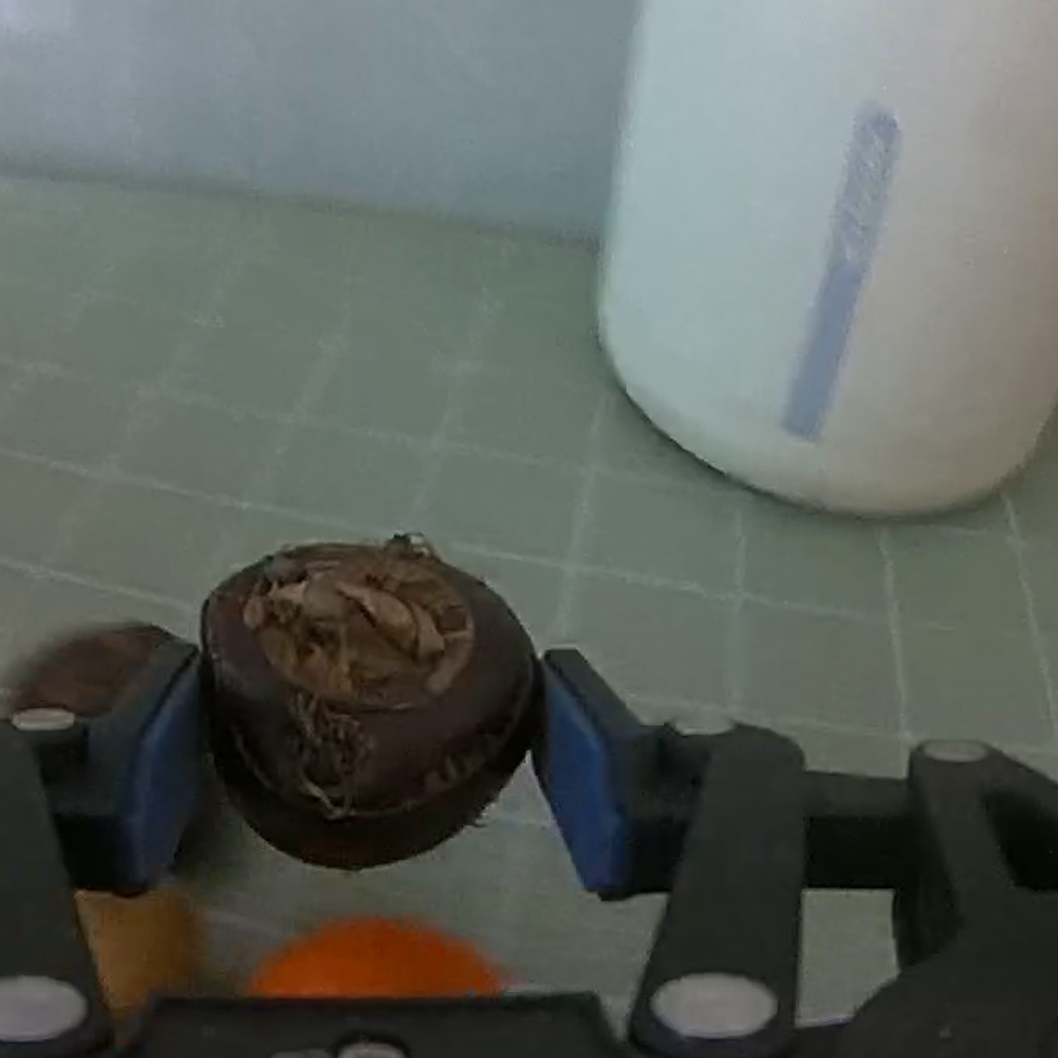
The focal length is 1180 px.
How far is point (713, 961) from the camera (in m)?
0.061
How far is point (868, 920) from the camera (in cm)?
17.5
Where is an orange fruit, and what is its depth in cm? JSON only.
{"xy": [379, 961], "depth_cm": 14.0}
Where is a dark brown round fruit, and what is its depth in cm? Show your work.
Pixel: (374, 715)
Endpoints: (208, 722), (541, 682)
Apparent size = √((541 − 208)² + (722 − 682)²) = 335 px
Real size ≈ 3.5 cm
Distance = focal length × real size / apparent size = 1180 × 3.5 / 335 = 12.3 cm
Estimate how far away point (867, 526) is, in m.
0.265
